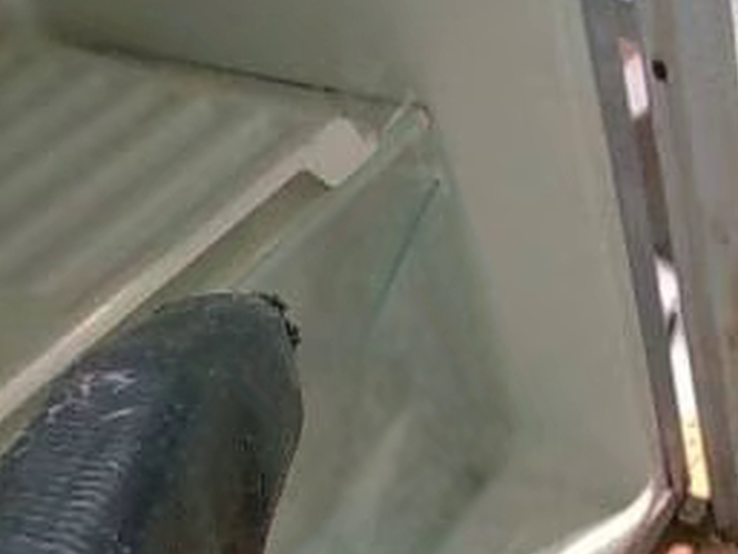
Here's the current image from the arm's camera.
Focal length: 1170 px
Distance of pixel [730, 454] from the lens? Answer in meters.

That's 0.558 m.

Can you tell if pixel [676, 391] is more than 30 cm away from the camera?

Yes.

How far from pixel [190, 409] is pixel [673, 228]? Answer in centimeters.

Roughly 42.0 cm.

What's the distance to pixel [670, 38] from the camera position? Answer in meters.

It's 0.412 m away.

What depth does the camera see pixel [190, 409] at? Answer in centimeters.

7.7 cm or so.

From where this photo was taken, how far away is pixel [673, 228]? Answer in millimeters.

About 472 mm from the camera.

